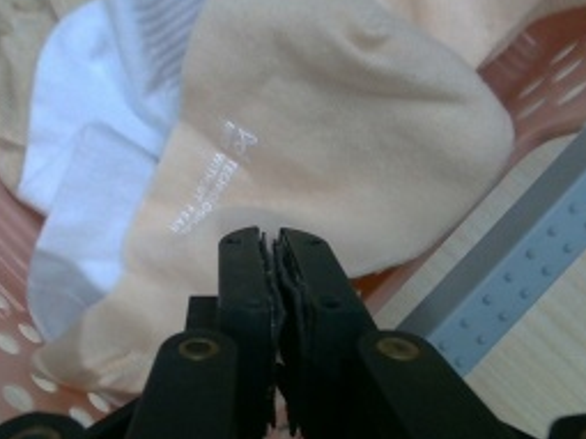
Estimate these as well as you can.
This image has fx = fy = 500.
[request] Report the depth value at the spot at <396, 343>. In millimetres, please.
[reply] 73 millimetres
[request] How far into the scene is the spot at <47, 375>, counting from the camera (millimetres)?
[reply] 130 millimetres
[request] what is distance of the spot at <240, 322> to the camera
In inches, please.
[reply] 3.0 inches
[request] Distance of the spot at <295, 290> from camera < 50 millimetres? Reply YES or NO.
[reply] NO
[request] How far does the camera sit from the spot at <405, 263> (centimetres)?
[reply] 13.0 centimetres
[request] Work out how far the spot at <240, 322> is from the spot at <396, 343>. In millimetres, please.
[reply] 23 millimetres
